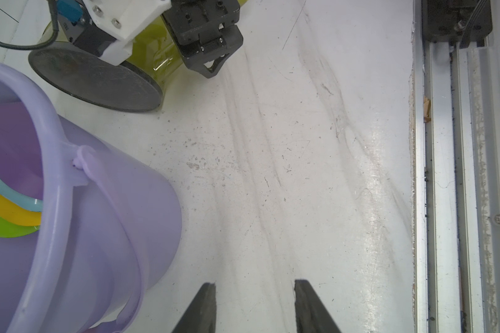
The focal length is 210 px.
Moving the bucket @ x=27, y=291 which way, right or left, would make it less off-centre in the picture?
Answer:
right
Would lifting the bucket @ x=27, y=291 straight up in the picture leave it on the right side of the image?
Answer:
no
